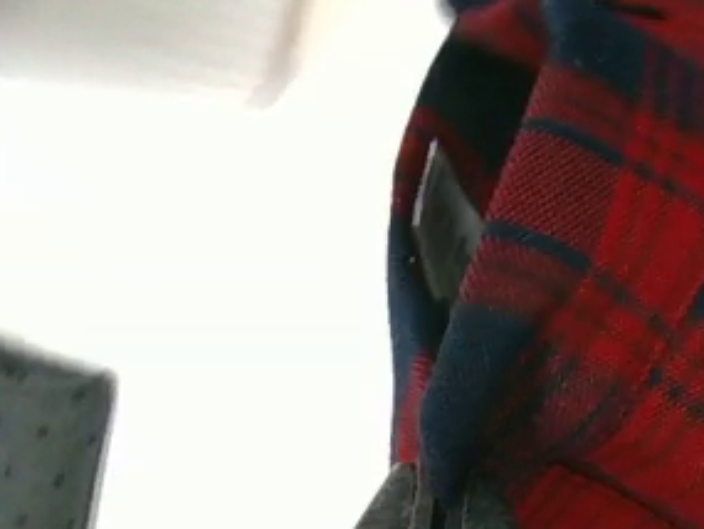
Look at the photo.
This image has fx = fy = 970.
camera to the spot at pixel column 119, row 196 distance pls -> ~18.1 inches
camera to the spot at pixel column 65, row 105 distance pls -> ~19.1 inches
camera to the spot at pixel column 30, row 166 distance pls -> ~19.5 inches
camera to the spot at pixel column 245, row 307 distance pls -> ~16.4 inches
